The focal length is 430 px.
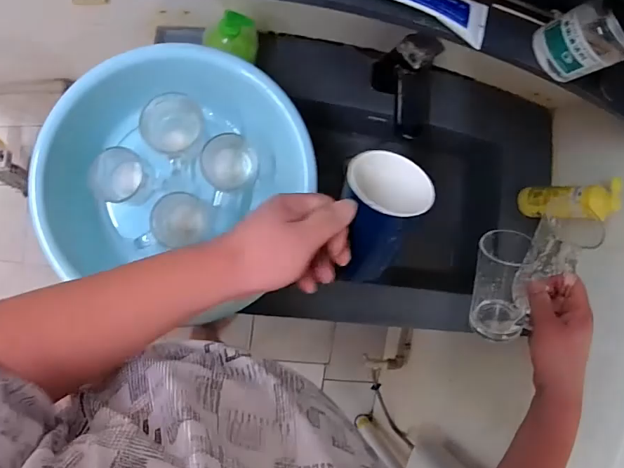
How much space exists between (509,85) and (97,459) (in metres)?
0.86

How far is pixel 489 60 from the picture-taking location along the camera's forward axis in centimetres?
70.9

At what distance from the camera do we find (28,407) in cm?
24.1

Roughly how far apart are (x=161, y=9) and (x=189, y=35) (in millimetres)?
66

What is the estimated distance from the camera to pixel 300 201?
0.37 meters

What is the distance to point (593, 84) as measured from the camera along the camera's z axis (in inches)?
17.64

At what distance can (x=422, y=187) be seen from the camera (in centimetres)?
40.7

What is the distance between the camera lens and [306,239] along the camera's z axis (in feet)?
1.16

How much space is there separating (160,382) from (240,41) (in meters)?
0.50

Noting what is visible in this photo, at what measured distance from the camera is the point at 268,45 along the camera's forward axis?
2.298 ft

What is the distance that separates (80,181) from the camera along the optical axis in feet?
1.78

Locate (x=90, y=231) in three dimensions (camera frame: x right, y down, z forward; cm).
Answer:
(-31.8, -0.9, 56.6)

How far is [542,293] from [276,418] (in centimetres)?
31.8

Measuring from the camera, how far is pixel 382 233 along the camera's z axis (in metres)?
0.42

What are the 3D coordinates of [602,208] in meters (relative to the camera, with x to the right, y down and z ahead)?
(0.474, -0.056, 0.582)

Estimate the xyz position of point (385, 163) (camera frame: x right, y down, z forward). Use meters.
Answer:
(0.073, -0.069, 0.416)
